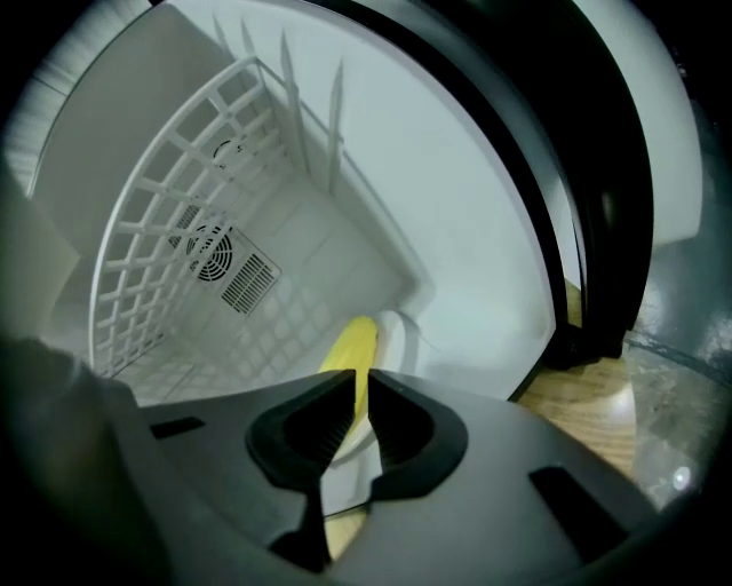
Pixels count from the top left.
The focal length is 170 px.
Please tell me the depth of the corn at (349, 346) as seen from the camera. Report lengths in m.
Approximately 0.169 m.
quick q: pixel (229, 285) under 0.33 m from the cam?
Yes.
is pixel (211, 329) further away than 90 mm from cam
Yes.
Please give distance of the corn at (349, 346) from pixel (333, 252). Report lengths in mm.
Approximately 133 mm.
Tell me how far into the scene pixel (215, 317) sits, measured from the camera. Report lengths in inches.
Approximately 8.7 in.
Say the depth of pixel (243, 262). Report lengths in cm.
Approximately 21.6 cm.
